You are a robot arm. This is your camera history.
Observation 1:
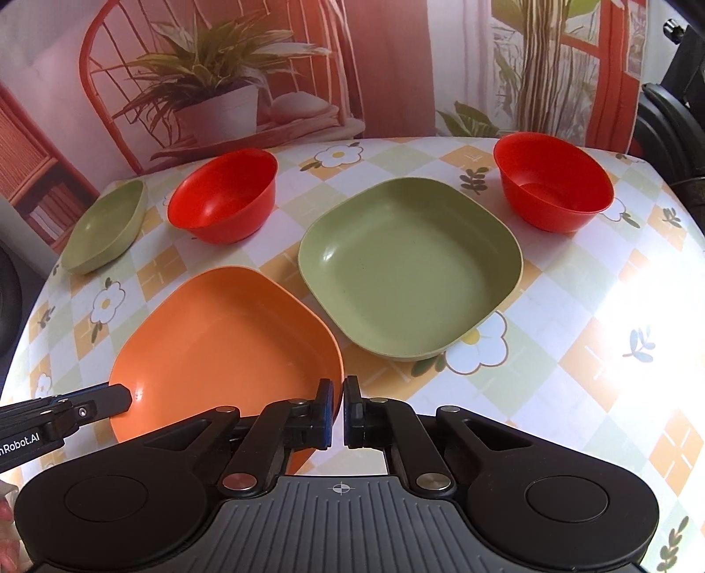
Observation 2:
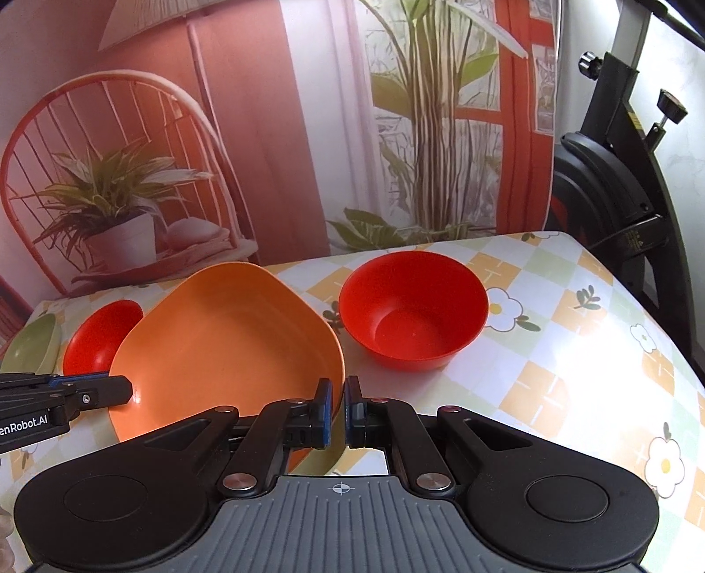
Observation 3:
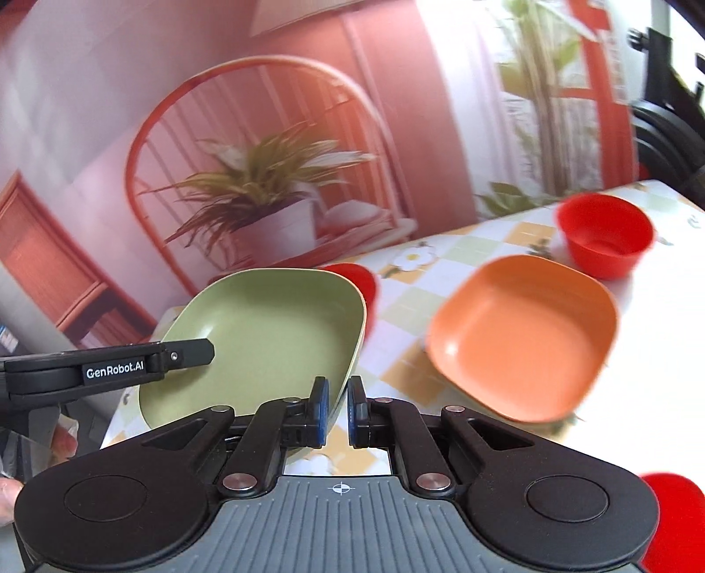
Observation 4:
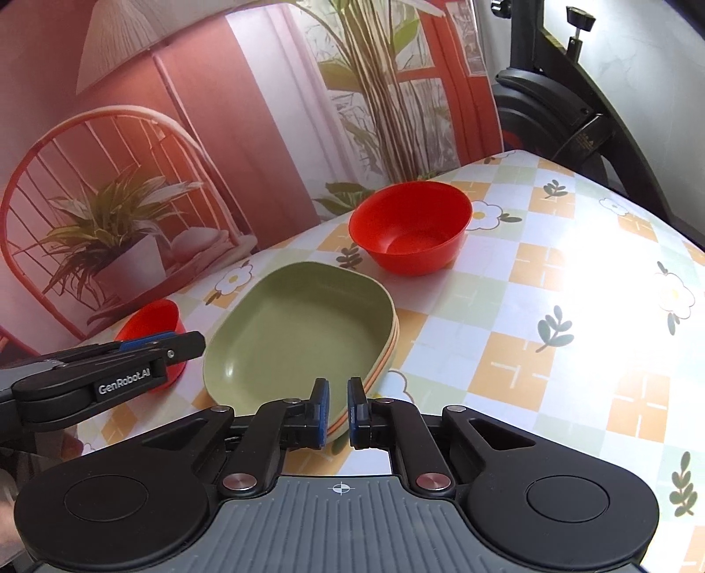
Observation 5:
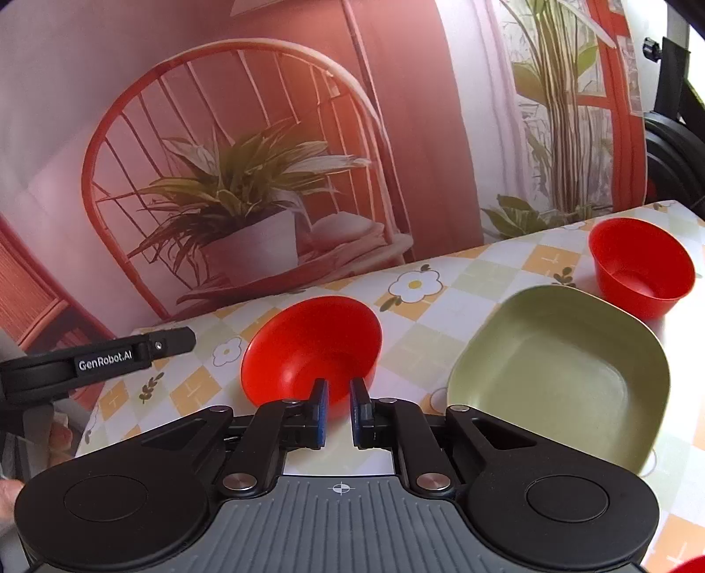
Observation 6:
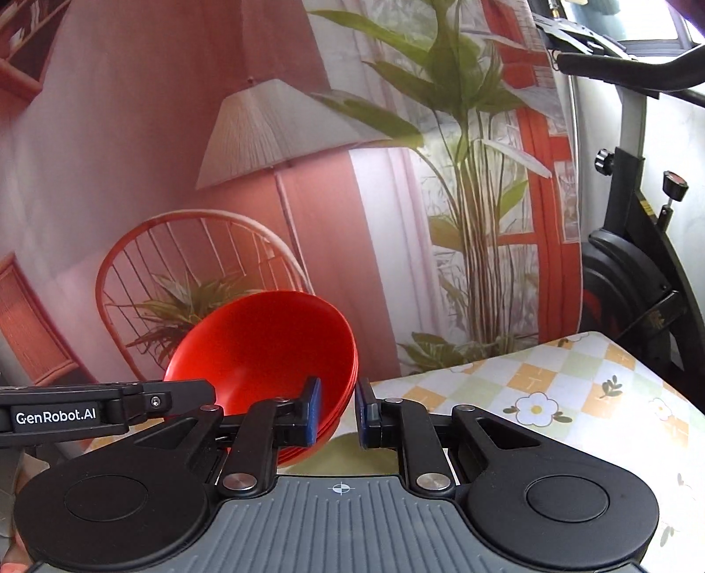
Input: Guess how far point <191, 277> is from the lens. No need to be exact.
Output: 50 centimeters
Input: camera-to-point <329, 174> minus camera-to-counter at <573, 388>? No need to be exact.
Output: 11 centimeters
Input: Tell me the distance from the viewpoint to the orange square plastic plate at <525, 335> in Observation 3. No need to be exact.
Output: 25 centimeters
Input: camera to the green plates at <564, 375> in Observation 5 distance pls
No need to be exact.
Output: 20 centimeters
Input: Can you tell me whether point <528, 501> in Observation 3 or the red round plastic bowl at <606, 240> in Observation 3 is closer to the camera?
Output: point <528, 501> in Observation 3
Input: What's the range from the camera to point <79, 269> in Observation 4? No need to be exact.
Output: 44 centimeters
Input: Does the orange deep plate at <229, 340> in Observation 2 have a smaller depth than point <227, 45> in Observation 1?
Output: yes
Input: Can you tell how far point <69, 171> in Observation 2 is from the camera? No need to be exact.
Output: 33 centimeters
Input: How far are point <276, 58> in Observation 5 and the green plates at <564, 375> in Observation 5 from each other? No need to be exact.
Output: 41 centimeters
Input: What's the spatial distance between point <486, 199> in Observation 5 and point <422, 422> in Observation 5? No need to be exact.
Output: 45 centimeters
